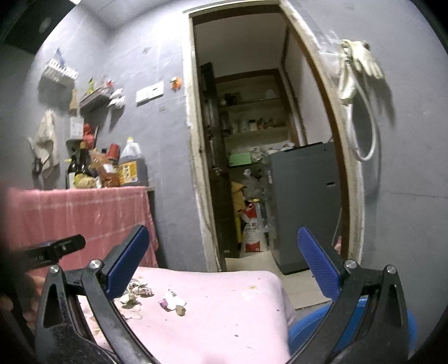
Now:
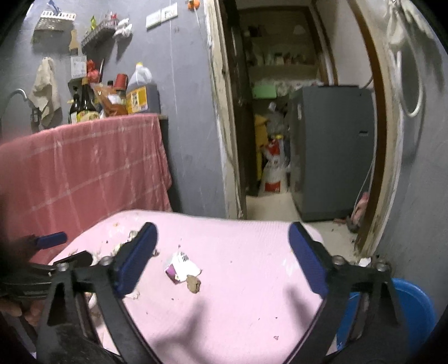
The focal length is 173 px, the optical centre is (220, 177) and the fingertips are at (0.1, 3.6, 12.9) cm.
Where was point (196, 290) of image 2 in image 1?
[183, 314]
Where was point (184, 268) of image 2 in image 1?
[173, 301]
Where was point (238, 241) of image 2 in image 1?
[212, 284]
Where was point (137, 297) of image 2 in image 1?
[141, 318]
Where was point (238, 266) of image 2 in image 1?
[214, 298]
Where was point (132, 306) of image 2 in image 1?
[136, 322]
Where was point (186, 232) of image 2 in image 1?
[173, 280]
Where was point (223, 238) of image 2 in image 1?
[201, 283]
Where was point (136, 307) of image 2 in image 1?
[140, 323]
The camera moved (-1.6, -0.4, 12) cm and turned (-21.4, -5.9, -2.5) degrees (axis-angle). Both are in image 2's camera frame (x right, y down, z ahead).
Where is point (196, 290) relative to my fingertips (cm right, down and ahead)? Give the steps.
Match in image 1: (183, 314)
Lens distortion: too large to triangulate
Depth by eye ≈ 17.0 cm
Right of the camera ≈ -2.8 cm
Down from the camera ≈ 13.3 cm
Offset = (right, down, depth) - fingertips = (-2.8, 13.3, 17.0) - (0.1, 3.6, 12.9) = (-2.9, 9.7, 4.1) cm
If I closed now, would that point be between the fingertips? no
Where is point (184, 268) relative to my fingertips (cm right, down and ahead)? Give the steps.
Match in image 1: (173, 301)
Lens distortion: too large to triangulate
Depth by eye ≈ 20.1 cm
Right of the camera ≈ -4.8 cm
Down from the camera ≈ 11.9 cm
Offset = (right, down, depth) - fingertips = (-4.8, 11.9, 20.1) - (0.1, 3.6, 12.9) = (-4.9, 8.3, 7.2) cm
If I closed now, would that point be between the fingertips? no
